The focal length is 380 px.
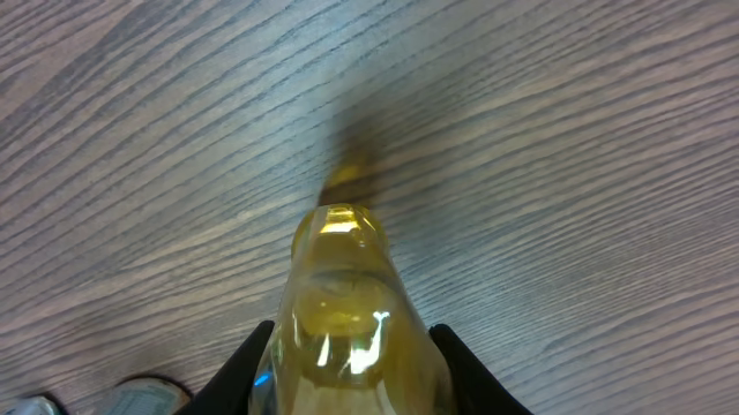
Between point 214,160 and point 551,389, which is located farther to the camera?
point 551,389

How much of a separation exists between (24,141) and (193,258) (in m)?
0.112

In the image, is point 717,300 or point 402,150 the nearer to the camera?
point 402,150

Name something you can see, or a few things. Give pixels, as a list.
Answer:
- bottle [345,301]

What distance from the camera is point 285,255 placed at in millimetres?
230

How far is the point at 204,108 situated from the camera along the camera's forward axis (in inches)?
8.02

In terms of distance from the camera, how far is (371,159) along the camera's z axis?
212 mm

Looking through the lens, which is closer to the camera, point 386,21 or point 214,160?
point 386,21

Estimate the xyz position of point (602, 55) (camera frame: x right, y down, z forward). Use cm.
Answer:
(12.4, -7.9, 19.5)

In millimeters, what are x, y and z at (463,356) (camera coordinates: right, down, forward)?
(19, 30, 74)

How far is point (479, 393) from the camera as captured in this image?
0.202ft

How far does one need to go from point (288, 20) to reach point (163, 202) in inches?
4.96

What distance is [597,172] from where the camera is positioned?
21.4cm

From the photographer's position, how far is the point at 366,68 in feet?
0.647

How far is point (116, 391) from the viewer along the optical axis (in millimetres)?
251

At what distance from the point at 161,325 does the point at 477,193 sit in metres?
0.220

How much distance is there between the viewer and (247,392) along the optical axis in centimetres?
6.6

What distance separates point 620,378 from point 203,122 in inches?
12.52
